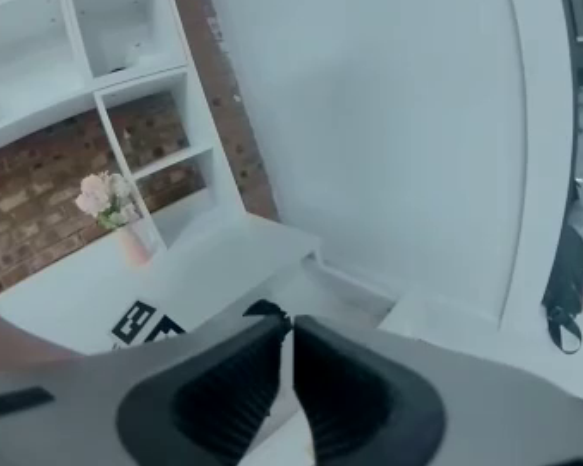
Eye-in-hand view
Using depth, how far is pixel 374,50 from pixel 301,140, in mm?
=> 444
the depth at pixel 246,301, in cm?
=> 54.4
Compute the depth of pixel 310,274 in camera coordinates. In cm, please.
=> 66.1
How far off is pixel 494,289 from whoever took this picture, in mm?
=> 665
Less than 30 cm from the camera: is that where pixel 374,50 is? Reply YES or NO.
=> NO
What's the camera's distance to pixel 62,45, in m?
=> 0.534
